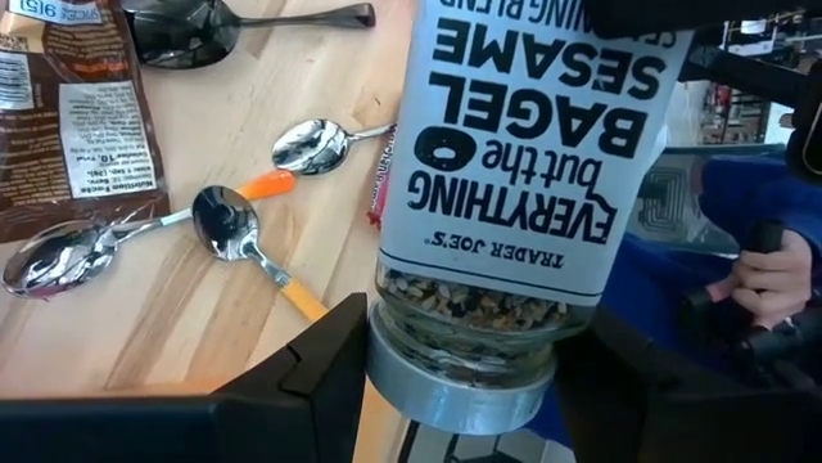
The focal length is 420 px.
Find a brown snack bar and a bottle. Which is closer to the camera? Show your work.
Brown snack bar: pixel (81, 162), depth ~ 21.5 cm
Bottle: pixel (534, 98), depth ~ 6.0 cm
Depths: 6.0 < 21.5
Closer to the camera: bottle
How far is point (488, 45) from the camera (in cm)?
5.9
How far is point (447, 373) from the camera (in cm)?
7.8
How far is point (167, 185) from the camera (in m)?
0.254
